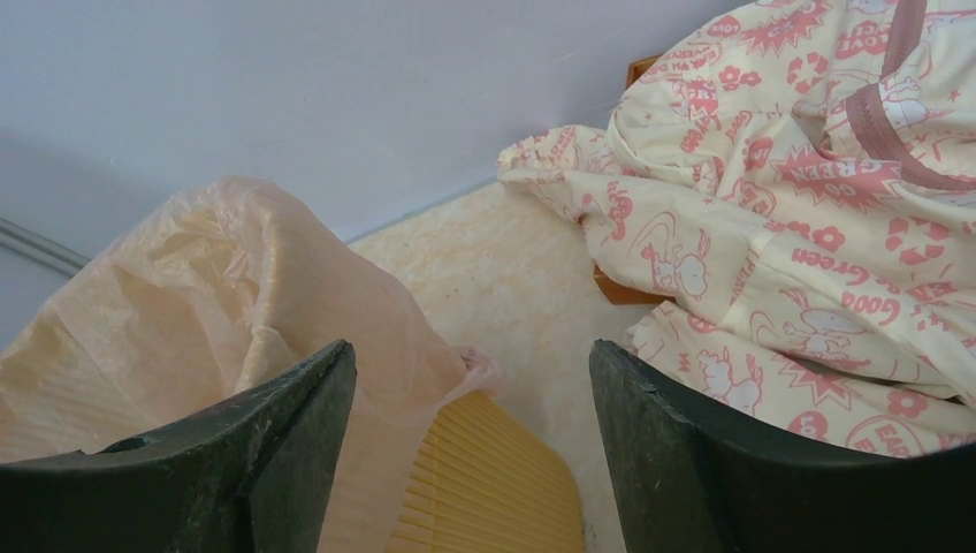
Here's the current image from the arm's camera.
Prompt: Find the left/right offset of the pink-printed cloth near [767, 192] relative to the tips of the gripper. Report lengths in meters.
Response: Best guess: 0.187 m right.

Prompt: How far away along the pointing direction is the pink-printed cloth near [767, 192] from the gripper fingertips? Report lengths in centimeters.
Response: Approximately 17.1 cm.

